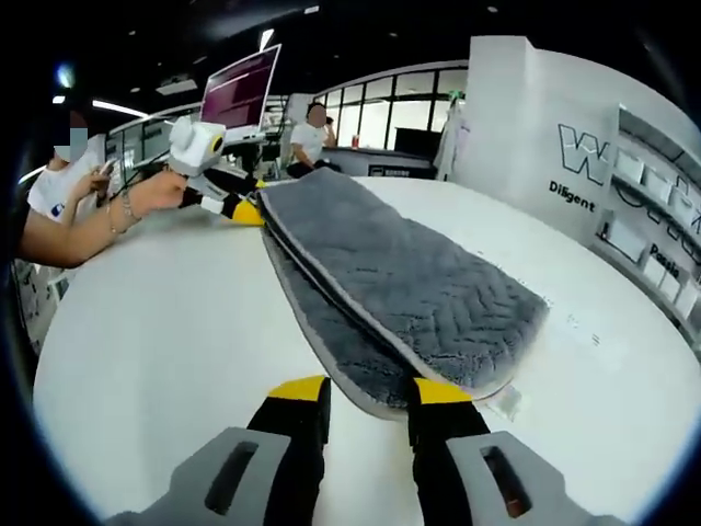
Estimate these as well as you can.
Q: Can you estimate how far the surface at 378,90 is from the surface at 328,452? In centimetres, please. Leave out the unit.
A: 509.2
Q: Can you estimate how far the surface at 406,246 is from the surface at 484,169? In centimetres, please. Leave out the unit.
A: 236.7
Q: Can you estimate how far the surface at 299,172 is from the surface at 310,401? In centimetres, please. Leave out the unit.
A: 244.8
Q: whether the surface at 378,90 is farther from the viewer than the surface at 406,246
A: yes
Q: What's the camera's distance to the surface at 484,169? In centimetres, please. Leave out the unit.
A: 197.3
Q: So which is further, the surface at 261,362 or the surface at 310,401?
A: surface at 261,362
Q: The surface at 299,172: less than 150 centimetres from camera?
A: no
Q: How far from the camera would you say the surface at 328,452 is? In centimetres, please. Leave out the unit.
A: 8.7
